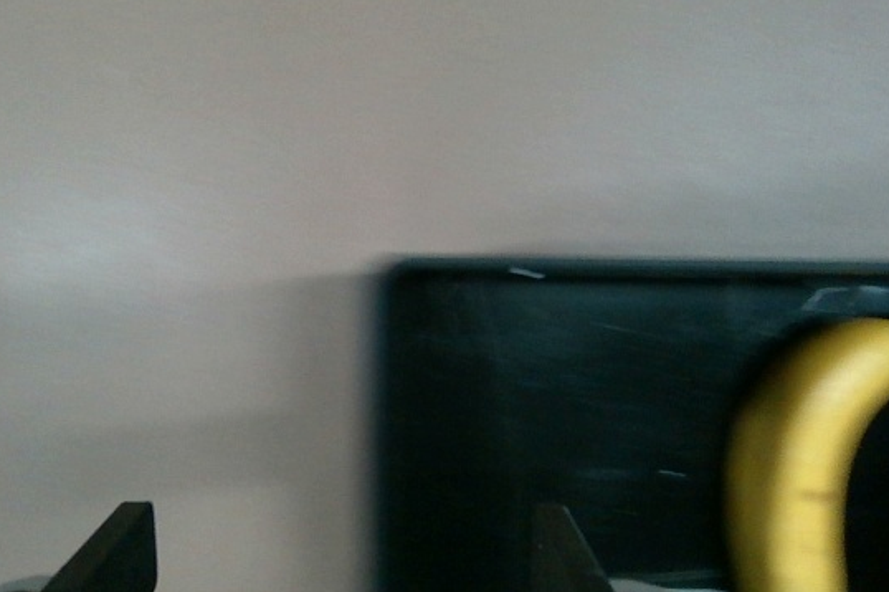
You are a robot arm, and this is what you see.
The banana at (802, 422) gets reached by a sideways scan starting at the image centre if the scan goes which way, left or right? Answer: right
Pushing the banana at (802, 422) rightward: does that bring it nearer the image centre? Answer: no
